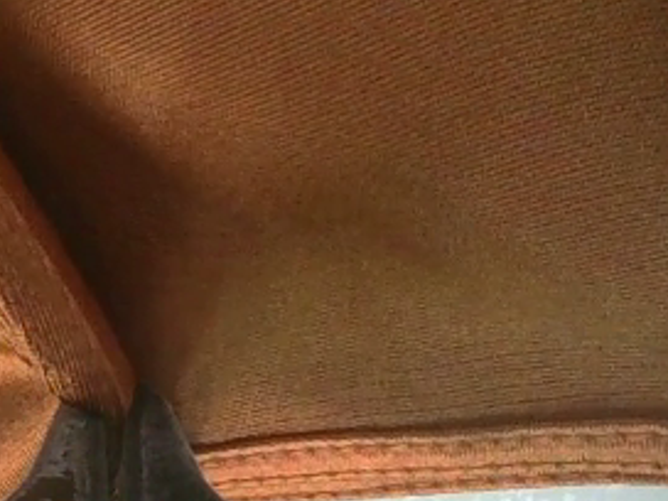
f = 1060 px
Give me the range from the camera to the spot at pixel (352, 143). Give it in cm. 12.1 centimetres
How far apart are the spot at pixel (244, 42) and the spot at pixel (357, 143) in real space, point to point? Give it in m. 0.017 metres
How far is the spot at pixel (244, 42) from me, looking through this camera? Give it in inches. 4.6 inches
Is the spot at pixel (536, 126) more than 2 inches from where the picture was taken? Yes
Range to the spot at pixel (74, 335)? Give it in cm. 13.3 centimetres
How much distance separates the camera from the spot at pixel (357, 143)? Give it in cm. 12.0 centimetres
